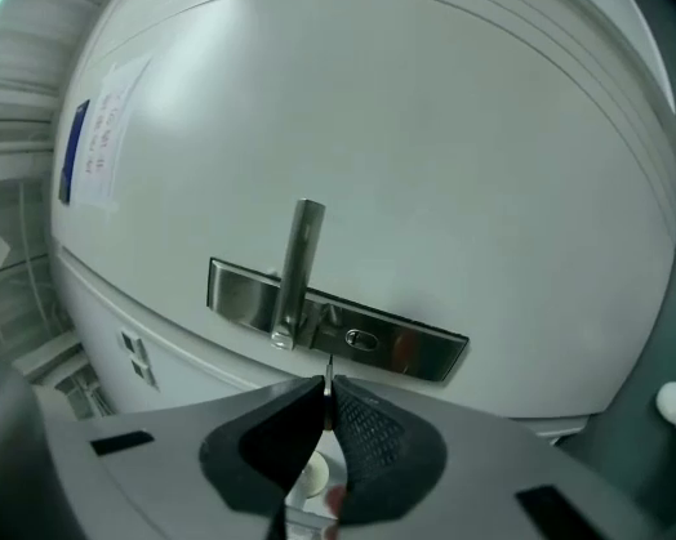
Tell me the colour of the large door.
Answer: The door is white.
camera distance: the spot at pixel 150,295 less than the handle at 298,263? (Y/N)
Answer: N
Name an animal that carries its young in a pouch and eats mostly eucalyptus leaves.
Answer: The koala carries its young in a pouch and eats mostly eucalyptus leaves.
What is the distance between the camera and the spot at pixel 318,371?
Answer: 240 mm
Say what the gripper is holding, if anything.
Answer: The gripper doesn't appear to be holding anything.
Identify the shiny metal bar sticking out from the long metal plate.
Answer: It is a door handle.
